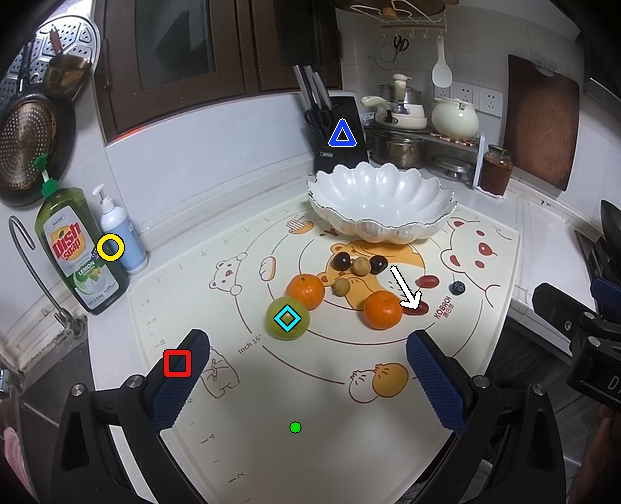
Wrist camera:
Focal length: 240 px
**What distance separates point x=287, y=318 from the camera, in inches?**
approximately 9.6 in

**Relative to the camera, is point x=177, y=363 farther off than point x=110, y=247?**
no

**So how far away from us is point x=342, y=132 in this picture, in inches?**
approximately 21.4 in

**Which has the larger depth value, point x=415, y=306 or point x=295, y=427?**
point x=415, y=306

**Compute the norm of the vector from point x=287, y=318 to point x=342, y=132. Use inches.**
approximately 20.0 in

